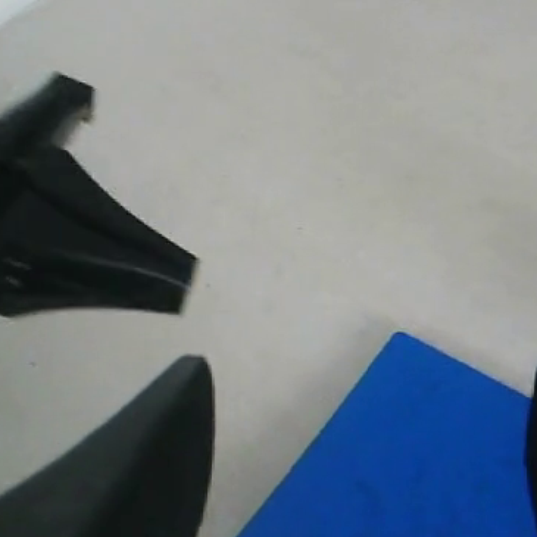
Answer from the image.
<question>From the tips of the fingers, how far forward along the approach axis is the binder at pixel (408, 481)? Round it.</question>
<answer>~0.18 metres.</answer>
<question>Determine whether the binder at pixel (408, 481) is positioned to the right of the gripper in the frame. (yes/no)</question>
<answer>Yes.</answer>
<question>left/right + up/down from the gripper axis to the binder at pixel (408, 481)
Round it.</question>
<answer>Right by 0.02 metres, down by 0.17 metres.</answer>
